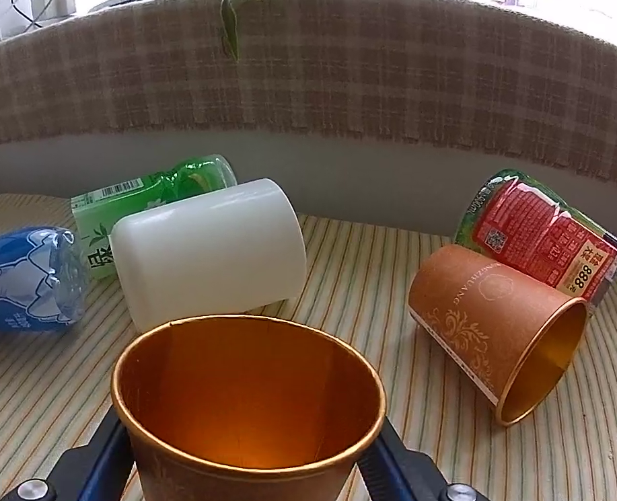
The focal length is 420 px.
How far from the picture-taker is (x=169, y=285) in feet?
0.630

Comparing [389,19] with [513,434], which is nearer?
[513,434]

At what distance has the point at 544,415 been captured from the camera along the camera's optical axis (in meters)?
0.188

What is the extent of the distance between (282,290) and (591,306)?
175mm

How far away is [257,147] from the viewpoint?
1.235 feet

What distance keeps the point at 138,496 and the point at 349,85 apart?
0.325 metres

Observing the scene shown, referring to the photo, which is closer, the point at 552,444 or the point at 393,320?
the point at 552,444

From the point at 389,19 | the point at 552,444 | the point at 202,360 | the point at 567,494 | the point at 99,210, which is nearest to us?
the point at 202,360

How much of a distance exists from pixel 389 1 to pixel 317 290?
0.776 ft

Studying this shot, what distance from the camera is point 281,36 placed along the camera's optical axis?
0.316 meters

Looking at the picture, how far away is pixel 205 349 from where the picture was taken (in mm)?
120

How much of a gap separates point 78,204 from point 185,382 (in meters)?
0.190

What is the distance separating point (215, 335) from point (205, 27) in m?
0.307

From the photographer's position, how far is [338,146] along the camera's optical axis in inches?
14.24

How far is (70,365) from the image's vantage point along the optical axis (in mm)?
202

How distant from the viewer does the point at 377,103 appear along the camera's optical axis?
0.334 metres

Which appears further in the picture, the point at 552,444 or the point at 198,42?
the point at 198,42

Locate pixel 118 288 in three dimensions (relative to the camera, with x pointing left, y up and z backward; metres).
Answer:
(0.130, -0.024, -0.264)

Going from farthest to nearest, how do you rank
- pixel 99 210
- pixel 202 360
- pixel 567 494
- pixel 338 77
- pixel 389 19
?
pixel 338 77 > pixel 389 19 > pixel 99 210 > pixel 567 494 > pixel 202 360

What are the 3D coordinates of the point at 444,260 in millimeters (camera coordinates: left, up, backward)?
(-73, -4, -213)

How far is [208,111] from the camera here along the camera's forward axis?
0.365 m

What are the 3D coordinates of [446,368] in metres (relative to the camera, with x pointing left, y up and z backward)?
(-0.079, -0.063, -0.216)

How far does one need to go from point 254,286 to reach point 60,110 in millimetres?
345
